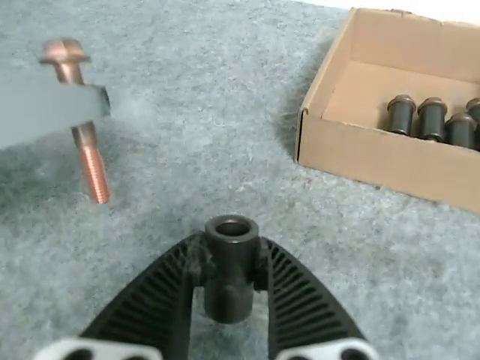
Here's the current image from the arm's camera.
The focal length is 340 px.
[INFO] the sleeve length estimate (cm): 3.8
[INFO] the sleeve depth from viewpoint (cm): 10.9
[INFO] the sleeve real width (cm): 1.6
